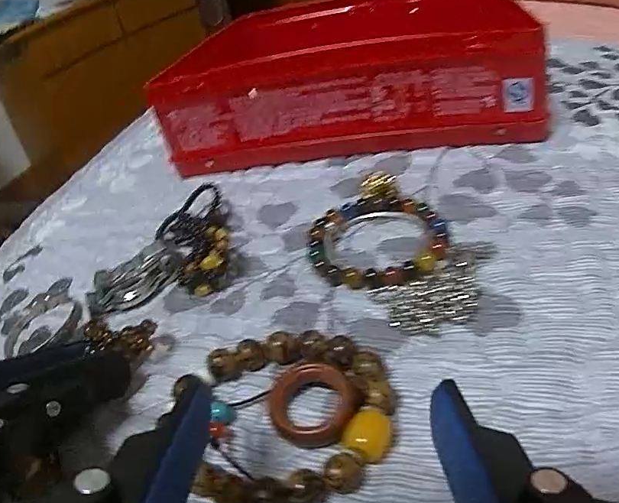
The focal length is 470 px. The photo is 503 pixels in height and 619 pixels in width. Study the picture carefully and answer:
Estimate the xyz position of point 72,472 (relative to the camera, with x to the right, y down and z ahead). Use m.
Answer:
(-0.087, 0.079, 0.142)

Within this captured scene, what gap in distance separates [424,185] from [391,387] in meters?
0.129

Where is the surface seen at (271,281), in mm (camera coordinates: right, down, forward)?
(-16, 13, 203)

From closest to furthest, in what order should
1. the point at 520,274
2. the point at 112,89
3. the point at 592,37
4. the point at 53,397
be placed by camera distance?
the point at 53,397 → the point at 520,274 → the point at 592,37 → the point at 112,89

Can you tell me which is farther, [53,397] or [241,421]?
[241,421]

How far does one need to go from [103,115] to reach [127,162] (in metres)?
1.385

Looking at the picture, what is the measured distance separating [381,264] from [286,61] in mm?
128

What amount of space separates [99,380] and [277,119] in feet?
0.591

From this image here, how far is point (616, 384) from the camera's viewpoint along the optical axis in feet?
0.402

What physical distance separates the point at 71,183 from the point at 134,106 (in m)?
1.427

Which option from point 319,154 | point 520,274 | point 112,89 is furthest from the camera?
point 112,89

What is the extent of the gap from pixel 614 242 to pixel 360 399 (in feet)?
0.423

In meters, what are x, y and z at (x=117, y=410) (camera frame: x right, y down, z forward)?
(-0.074, 0.060, 0.162)

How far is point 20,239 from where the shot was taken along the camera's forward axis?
311 mm

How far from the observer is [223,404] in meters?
0.151

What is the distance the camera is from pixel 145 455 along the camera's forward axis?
0.266ft

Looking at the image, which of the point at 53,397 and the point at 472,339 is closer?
the point at 53,397

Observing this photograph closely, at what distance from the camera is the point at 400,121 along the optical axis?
0.258m

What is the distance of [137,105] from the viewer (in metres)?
1.637

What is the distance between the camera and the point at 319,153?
280mm

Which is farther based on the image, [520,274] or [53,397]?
[520,274]

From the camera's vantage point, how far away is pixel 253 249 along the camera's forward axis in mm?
226

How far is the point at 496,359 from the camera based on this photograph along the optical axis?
5.70 inches
